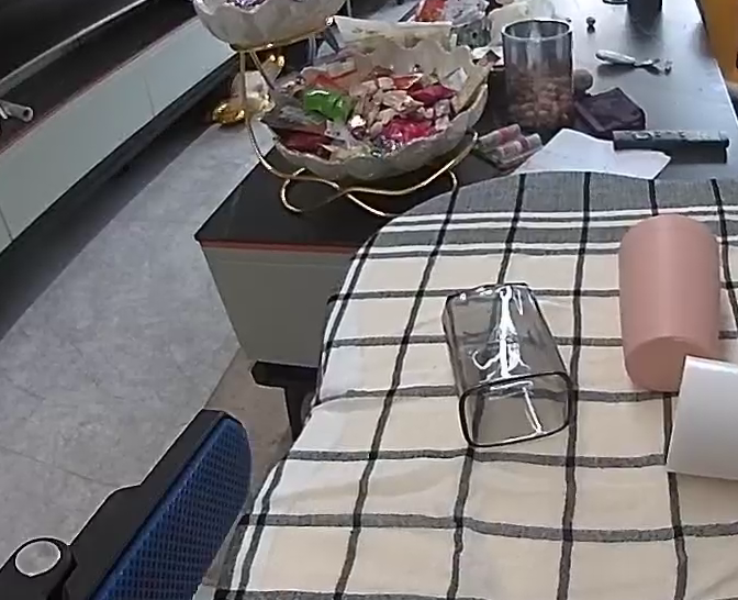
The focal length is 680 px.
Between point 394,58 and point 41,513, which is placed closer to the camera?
point 394,58

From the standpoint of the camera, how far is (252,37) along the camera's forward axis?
705 millimetres

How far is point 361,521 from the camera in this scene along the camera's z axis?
1.259ft

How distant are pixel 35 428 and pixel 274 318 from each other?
69.6 centimetres

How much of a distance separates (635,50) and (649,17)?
0.241m

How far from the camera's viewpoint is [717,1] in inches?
46.61

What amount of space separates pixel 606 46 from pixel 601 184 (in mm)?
697

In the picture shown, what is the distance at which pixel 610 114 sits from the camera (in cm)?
89.0

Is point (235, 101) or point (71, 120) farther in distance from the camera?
point (235, 101)

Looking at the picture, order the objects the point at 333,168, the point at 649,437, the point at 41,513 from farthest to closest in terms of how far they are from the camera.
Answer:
1. the point at 41,513
2. the point at 333,168
3. the point at 649,437

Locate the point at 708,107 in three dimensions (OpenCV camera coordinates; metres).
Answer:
(0.506, -0.289, 0.892)

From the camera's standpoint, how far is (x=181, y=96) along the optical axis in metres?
2.079

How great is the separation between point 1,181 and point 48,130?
20.3 centimetres

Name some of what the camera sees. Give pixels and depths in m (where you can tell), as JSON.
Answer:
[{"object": "pink cup", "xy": [669, 298], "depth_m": 0.391}, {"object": "clear square glass", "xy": [506, 364]}, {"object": "white cup", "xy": [729, 432], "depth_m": 0.312}, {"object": "dark coffee table", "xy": [647, 95]}]

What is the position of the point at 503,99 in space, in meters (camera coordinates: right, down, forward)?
(0.198, -0.302, 0.972)

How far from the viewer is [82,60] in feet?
6.087

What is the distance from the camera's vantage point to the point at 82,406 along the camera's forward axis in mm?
1268

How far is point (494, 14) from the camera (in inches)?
45.30
